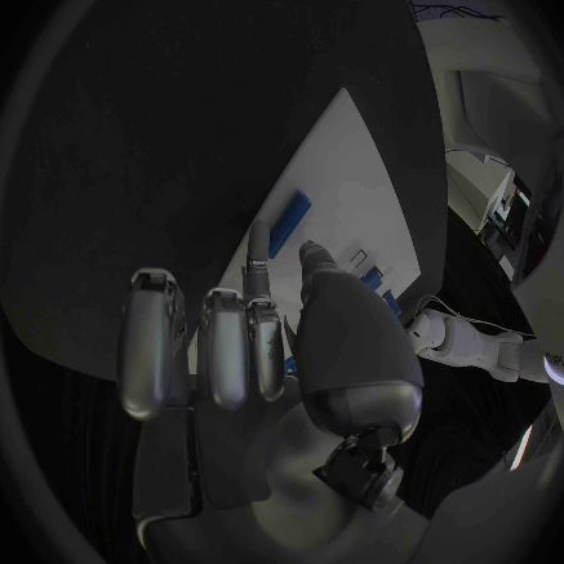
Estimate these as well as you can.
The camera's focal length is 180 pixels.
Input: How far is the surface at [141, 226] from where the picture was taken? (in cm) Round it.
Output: 11
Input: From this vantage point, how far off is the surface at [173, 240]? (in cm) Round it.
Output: 13
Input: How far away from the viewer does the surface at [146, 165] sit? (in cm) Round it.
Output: 9
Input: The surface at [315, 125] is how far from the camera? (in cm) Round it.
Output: 10
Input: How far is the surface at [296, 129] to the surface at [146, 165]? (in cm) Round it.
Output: 10
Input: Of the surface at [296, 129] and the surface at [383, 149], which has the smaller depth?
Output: surface at [296, 129]
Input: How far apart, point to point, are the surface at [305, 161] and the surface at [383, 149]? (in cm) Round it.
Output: 8
